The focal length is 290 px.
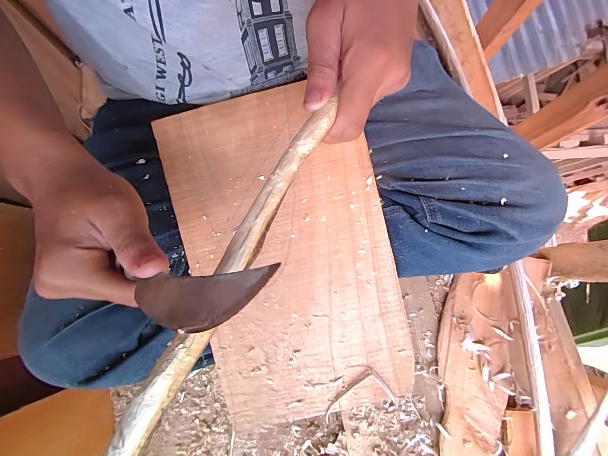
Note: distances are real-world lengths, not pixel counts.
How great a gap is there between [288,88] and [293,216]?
12.4cm

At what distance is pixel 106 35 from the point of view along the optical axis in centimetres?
25.0

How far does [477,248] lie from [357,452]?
0.35 meters

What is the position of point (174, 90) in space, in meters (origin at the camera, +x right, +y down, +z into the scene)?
(-0.126, -0.134, 0.280)

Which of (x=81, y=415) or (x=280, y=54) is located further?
(x=81, y=415)

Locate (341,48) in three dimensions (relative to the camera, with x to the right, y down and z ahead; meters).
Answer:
(0.023, -0.109, 0.175)

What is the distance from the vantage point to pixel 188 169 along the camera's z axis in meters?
0.29

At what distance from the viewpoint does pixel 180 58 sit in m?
0.26

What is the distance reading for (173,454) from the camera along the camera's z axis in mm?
415

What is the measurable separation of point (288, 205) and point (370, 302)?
0.13 meters

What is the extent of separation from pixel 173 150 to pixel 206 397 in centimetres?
36.1

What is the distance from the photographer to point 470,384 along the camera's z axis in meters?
0.42

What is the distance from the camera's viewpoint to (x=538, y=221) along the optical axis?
9.88 inches

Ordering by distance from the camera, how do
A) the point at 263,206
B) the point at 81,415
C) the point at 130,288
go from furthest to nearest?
the point at 81,415
the point at 130,288
the point at 263,206

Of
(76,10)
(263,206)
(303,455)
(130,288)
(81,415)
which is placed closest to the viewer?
(263,206)

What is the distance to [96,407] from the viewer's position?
38.7 centimetres

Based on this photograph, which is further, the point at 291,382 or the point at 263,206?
the point at 291,382

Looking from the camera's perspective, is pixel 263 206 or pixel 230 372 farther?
pixel 230 372

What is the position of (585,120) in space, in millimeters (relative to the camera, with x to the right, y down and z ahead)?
(364, -139, 374)

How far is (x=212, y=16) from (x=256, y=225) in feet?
0.58

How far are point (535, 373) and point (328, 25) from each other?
1.541 ft

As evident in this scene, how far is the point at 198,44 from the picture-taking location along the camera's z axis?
0.23 metres

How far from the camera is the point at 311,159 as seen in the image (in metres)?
0.28
